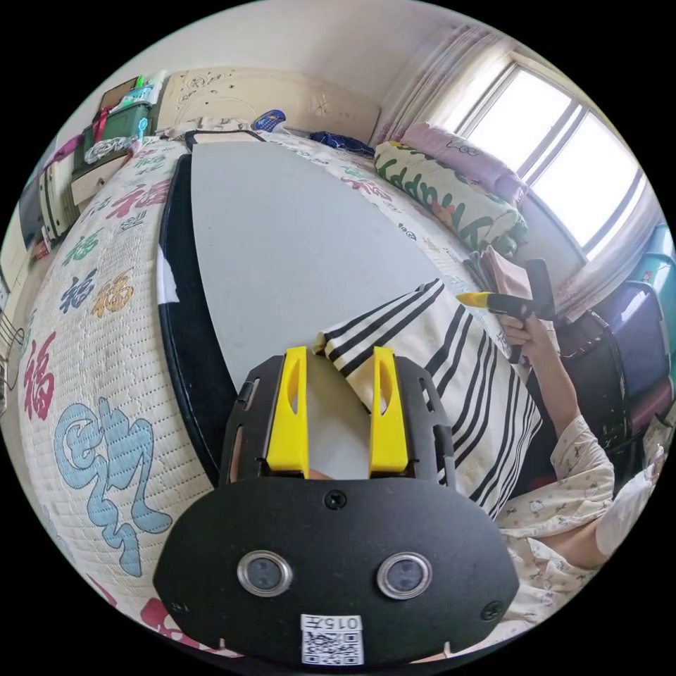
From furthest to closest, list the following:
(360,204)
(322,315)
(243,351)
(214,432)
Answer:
(360,204)
(322,315)
(243,351)
(214,432)

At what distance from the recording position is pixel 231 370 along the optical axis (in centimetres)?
21.2

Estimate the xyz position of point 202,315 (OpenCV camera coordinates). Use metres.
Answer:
(-0.188, -0.041, 0.226)

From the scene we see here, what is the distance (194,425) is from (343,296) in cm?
28.9

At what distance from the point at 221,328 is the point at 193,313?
5.0 centimetres

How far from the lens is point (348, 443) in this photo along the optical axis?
0.753ft

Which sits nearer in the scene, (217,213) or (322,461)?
(322,461)

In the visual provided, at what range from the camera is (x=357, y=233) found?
0.47m

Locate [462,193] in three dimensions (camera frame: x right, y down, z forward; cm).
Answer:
(75.7, -95.4, 87.6)

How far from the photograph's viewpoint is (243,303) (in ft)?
0.85

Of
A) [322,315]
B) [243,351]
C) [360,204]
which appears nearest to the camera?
[243,351]

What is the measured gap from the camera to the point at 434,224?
0.95 meters

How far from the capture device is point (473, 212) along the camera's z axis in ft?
2.86

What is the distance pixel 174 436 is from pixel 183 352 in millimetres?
101

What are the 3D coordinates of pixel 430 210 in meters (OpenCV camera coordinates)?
(0.626, -0.958, 1.124)

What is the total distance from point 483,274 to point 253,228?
0.90m

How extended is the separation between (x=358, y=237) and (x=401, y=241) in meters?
0.18

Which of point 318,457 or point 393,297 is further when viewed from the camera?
point 393,297

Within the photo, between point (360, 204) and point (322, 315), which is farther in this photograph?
point (360, 204)

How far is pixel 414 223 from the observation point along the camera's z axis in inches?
29.94

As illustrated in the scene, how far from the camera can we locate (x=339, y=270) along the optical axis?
36.4 cm

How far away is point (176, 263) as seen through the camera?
237mm

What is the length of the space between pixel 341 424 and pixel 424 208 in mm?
1538
